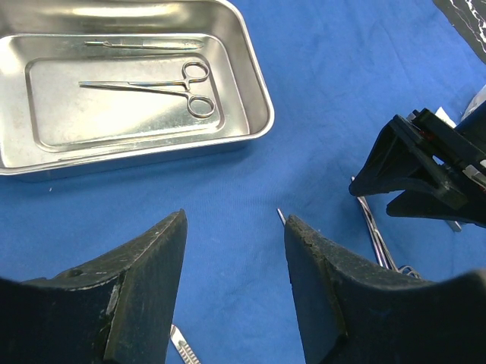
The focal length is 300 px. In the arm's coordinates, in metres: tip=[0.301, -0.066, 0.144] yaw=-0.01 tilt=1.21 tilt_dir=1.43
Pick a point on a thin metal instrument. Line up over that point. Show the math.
Thin metal instrument: at (186, 353)
Spot straight below the gripper: (189, 247)
Offset right in the image ≈ 0.002 m
Offset up in the image ≈ -0.083 m
Image right, in the arm's axes = (cos(yaw), sin(yaw)) = (cos(-0.01), sin(-0.01)) = (1.000, -0.010)
Image up, in the arm's axes = (-sin(yaw), cos(yaw)) = (0.010, 1.000)
Move = offset right × image right + offset up × image up = 0.002 × (1.000, -0.010) + (-0.083) × (0.010, 1.000) = (0.001, -0.083) m
Target = tip + move = (0.301, -0.066) + (0.001, -0.083) = (0.302, -0.149) m
Distance to move = √(0.001² + (-0.083)²) = 0.083 m
Lined up before the move (within 0.02 m)? 0.083 ≥ 0.02, so no
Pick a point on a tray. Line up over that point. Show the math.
Tray: at (61, 125)
Spot straight below the gripper: (189, 247)
Offset right in the image ≈ -0.119 m
Offset up in the image ≈ 0.102 m
Image right, in the arm's axes = (cos(yaw), sin(yaw)) = (cos(-0.01), sin(-0.01)) = (1.000, -0.010)
Image up, in the arm's axes = (-sin(yaw), cos(yaw)) = (0.010, 1.000)
Move = offset right × image right + offset up × image up = -0.119 × (1.000, -0.010) + 0.102 × (0.010, 1.000) = (-0.118, 0.103) m
Target = tip + move = (0.301, -0.066) + (-0.118, 0.103) = (0.183, 0.037) m
Distance to move = √((-0.118)² + 0.103²) = 0.157 m
Lined up before the move (within 0.02 m)? 0.157 ≥ 0.02, so no
